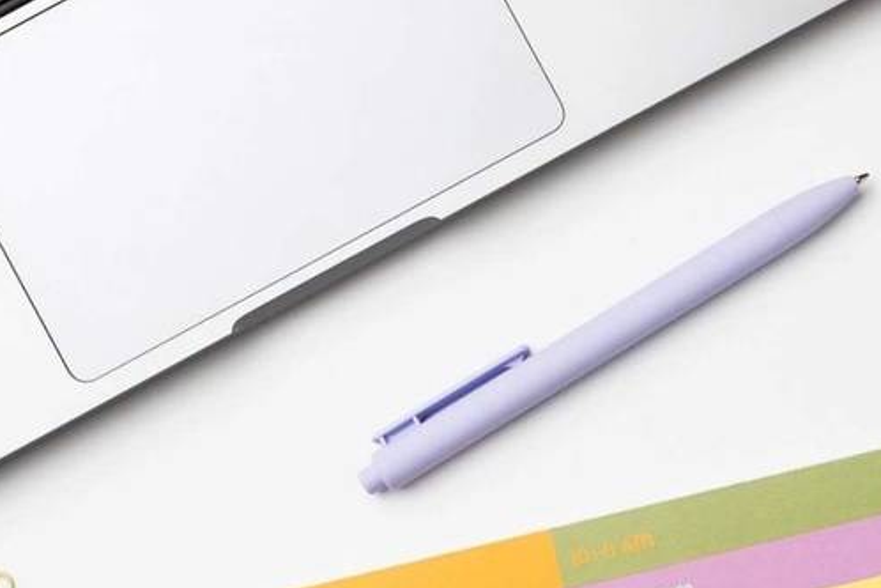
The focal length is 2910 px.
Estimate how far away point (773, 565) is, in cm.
70.2
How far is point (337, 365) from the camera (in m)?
0.699
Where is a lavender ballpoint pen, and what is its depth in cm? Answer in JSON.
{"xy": [591, 342], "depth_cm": 69.2}
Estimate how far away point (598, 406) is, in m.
0.701
